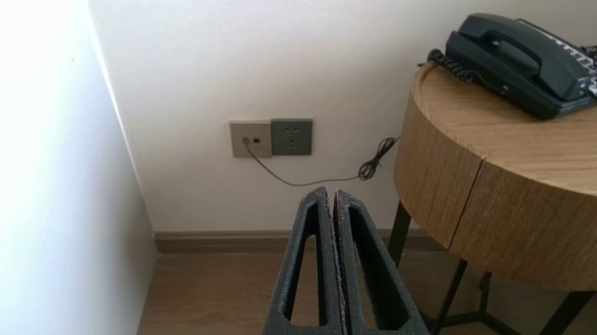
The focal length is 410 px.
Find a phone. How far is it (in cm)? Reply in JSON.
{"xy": [553, 76], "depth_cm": 51.4}
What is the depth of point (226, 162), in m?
0.99
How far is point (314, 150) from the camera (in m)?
0.98
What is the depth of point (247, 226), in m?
1.17
